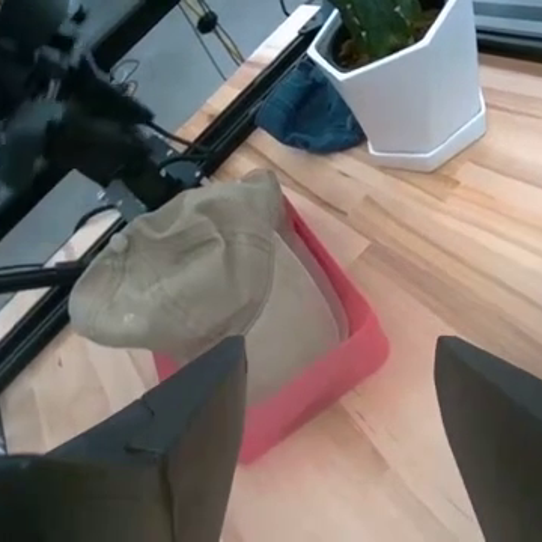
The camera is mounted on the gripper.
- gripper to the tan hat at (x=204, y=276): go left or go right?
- Left.
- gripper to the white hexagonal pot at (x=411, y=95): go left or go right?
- Right.
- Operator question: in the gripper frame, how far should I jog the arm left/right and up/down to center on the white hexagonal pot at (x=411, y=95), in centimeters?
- Right 8.5 cm, up 5.2 cm.
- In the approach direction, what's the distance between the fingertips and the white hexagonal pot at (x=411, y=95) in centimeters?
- 34.8 cm.
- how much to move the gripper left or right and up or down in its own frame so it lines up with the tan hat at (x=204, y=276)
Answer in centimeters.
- Left 8.3 cm, down 7.6 cm.
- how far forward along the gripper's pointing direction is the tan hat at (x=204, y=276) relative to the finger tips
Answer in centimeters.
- 25.2 cm.
